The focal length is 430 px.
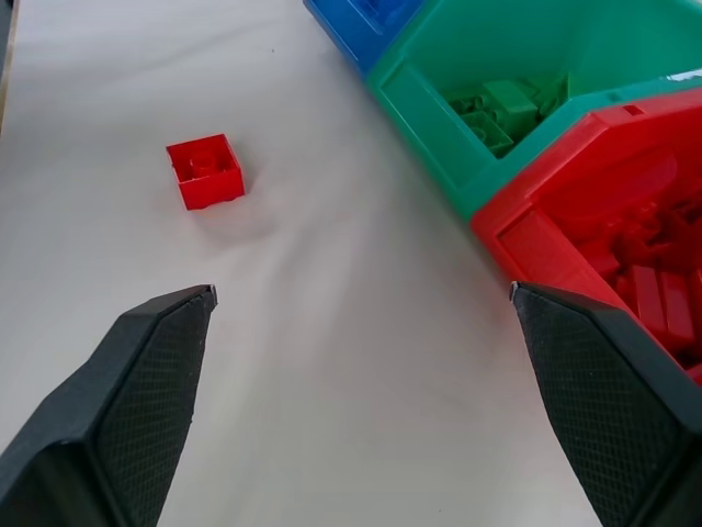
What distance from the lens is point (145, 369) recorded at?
0.068 meters

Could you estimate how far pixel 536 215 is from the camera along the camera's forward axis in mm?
180

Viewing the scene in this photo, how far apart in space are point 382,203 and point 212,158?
96mm

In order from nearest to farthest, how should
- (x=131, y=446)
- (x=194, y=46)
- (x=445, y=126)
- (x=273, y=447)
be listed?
(x=131, y=446), (x=273, y=447), (x=445, y=126), (x=194, y=46)

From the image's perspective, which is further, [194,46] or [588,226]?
[194,46]

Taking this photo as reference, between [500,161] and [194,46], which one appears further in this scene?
[194,46]

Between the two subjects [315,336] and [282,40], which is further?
[282,40]

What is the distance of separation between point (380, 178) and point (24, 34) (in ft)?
0.991

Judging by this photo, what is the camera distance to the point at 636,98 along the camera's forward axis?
17.9 centimetres

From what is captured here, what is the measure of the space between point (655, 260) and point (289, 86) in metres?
0.249

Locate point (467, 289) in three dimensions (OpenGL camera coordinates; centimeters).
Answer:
(6.0, -1.3, -21.1)

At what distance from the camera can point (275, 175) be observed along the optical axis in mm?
254

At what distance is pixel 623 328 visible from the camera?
0.237 feet

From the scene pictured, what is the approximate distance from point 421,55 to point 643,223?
14.6 centimetres

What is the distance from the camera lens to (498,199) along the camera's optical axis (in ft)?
0.622

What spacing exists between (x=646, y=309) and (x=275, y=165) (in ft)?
0.653

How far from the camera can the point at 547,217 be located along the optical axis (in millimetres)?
179

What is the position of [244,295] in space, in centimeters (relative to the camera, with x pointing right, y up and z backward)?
(-4.7, -1.6, -20.5)

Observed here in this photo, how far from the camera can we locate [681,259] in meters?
0.188

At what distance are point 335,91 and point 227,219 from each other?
137 millimetres

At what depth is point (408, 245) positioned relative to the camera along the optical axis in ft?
0.743

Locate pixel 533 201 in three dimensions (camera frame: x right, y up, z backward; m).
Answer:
(0.080, 0.026, -0.182)

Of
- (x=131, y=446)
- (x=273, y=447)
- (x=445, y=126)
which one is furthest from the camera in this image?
(x=445, y=126)
